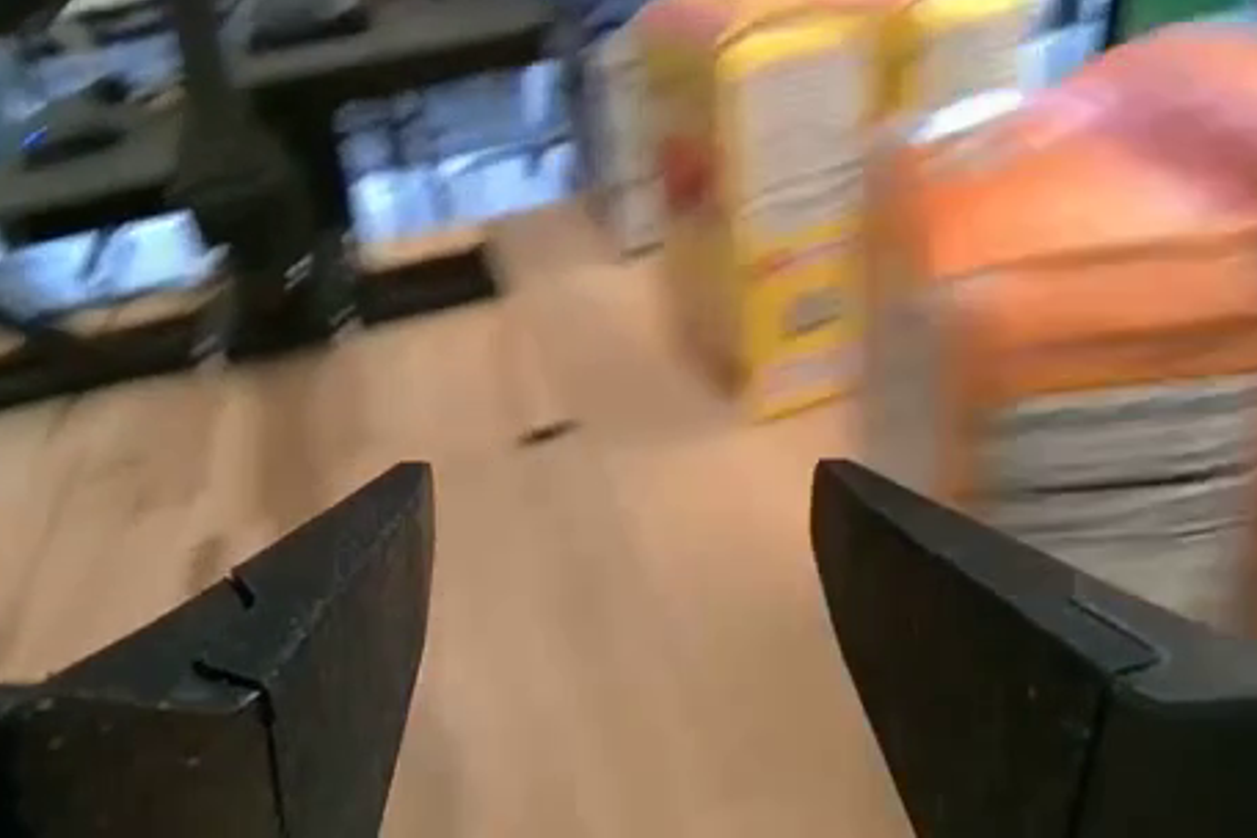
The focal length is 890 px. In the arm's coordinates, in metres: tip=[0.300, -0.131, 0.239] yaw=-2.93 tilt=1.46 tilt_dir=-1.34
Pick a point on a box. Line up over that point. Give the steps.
Box: pixel (1098, 312)
Going straight down, the gripper lands: below the picture
Gap right in the picture ≈ 0.066 m
Gap up in the picture ≈ 0.022 m
Picture right, in the arm's axes = (cos(yaw), sin(yaw)) = (cos(-2.93), sin(-2.93)) = (-0.978, -0.210)
Picture up, in the arm's axes = (-sin(yaw), cos(yaw)) = (0.210, -0.978)
Move = gap right · picture right + gap up · picture up = 0.066 · (-0.978, -0.210) + 0.022 · (0.210, -0.978) = (-0.060, -0.035) m
Goal = tip + move = (0.300, -0.131) + (-0.060, -0.035) = (0.240, -0.166) m
Length of the move = √((-0.060)² + (-0.035)²) = 0.069 m
Lined up to begin with (within 0.02 m)? 0.069 ≥ 0.02, so no
